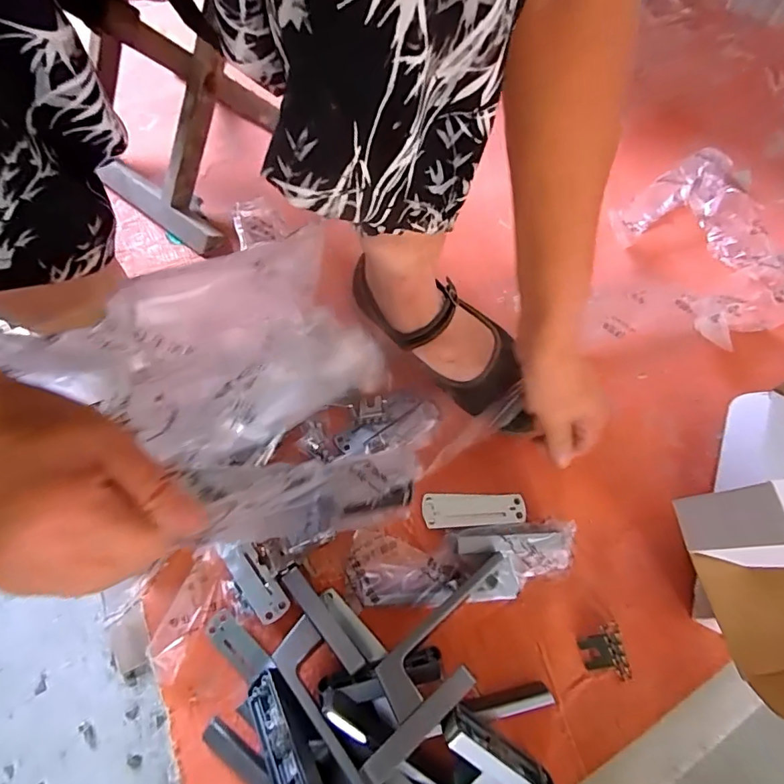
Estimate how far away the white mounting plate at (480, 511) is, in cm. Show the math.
Endpoints: (421, 511), (526, 511)
Actual size ≈ 10.1 cm
Size in pixels = 526 − 421 = 105 px
Focal length ≈ 480 px
Depth = focal length × actual size / size in pixels = 480 × 10.1 / 105 = 46.2 cm
